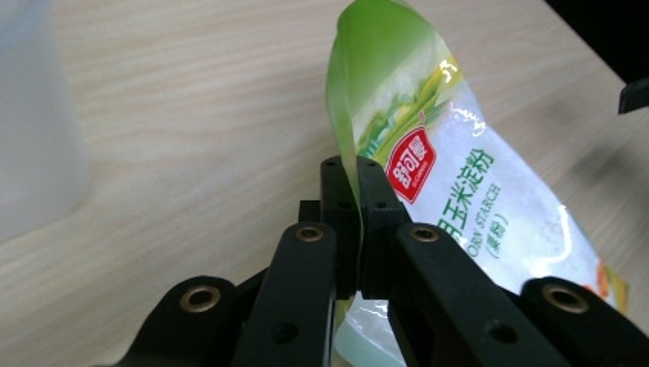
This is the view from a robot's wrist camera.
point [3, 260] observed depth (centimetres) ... 11.9
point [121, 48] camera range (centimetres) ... 17.6
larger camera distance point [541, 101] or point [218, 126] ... point [541, 101]
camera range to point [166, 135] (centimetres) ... 16.3
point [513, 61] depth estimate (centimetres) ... 33.5
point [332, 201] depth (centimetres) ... 9.1
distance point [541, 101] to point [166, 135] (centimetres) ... 33.1
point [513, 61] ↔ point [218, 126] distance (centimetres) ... 30.9
